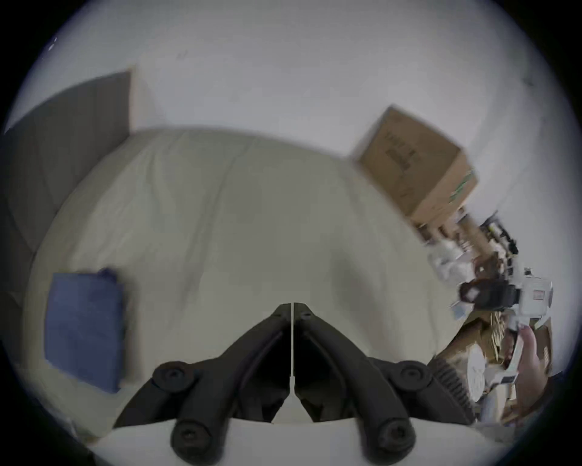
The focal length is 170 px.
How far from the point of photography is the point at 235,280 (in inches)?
12.54

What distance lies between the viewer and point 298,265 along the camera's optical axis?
40.2 centimetres

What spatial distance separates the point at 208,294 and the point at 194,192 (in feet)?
1.051

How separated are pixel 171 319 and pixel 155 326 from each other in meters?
0.033

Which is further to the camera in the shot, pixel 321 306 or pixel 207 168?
pixel 207 168

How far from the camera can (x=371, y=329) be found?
33.1 centimetres

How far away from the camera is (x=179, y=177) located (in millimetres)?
478

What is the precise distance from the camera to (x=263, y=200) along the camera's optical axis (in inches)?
21.15

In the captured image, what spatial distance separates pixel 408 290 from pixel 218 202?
662mm

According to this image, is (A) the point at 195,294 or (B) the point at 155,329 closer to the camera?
(B) the point at 155,329

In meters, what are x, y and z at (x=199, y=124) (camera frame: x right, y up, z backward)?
(-0.491, 0.585, -0.718)

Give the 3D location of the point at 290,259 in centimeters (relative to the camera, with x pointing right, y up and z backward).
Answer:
(-0.2, -6.1, -40.6)

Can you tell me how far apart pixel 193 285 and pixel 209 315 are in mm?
67

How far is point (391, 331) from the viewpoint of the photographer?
13.47 inches

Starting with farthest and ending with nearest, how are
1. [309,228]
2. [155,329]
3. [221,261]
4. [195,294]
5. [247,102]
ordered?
[247,102], [309,228], [221,261], [195,294], [155,329]

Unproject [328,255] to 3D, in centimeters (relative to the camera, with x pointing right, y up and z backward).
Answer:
(10.2, -5.9, -46.3)

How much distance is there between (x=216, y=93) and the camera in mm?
628

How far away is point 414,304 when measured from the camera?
1.433ft

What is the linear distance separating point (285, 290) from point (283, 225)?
20.0 cm

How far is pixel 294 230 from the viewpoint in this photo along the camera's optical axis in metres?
0.489

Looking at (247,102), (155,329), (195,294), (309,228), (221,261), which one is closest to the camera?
(155,329)

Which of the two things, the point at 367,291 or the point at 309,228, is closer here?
the point at 367,291

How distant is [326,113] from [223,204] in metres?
0.848
